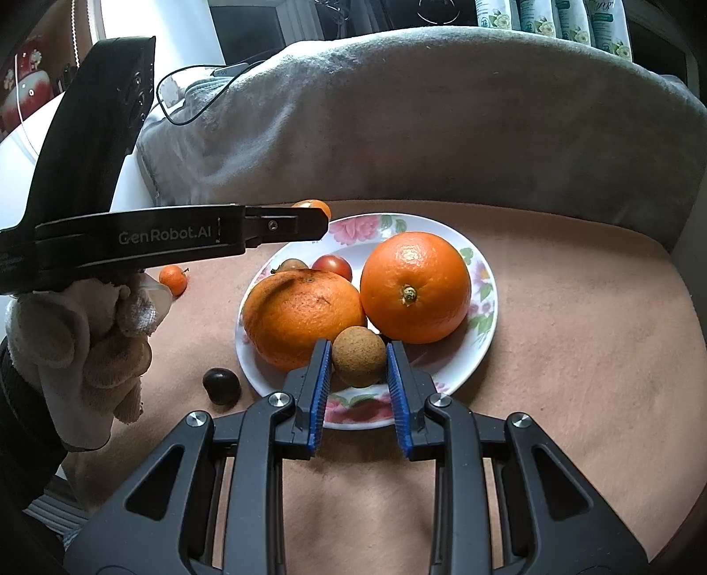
(1) What depth does the camera see the brown fruit at column 358, row 362 at? A rough figure will do.
Solution: 0.11 m.
(2) How far back from the lens is the point at column 461, row 272? A rough figure will do.
Solution: 0.13 m.
(3) what's the real distance the crowded plate at column 483, row 283 to the brown fruit at column 358, row 362
A rough figure will do.
Solution: 0.10 m.
